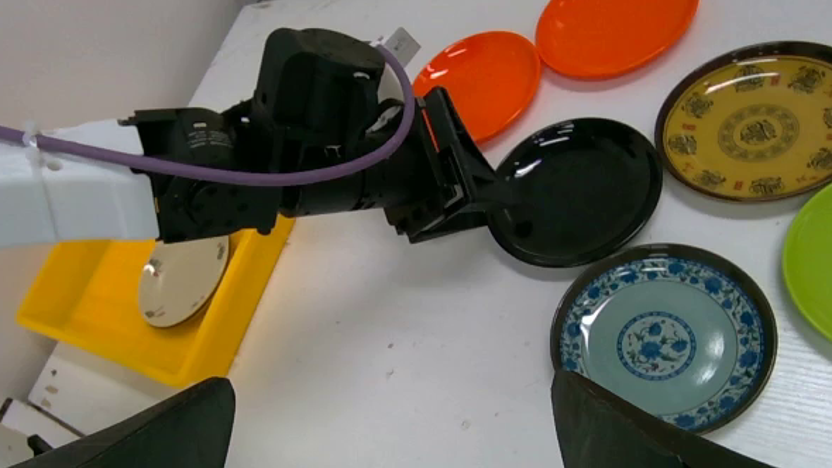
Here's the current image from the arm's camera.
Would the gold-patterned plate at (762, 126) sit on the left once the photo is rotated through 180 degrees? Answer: Yes.
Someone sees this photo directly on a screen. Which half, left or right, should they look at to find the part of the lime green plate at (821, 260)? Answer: Right.
